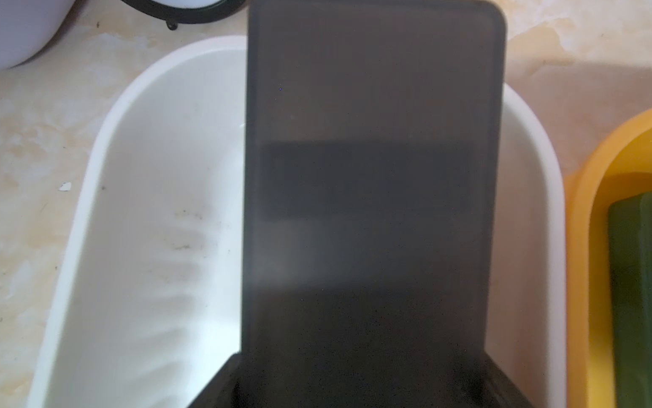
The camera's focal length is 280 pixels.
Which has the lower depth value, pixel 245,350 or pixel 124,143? pixel 245,350
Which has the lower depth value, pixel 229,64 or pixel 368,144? pixel 368,144
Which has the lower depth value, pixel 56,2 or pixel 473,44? pixel 473,44
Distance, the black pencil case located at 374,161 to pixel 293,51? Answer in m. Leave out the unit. 0.035
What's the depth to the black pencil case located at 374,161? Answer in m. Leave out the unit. 0.076
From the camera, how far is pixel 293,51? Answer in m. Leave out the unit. 0.078
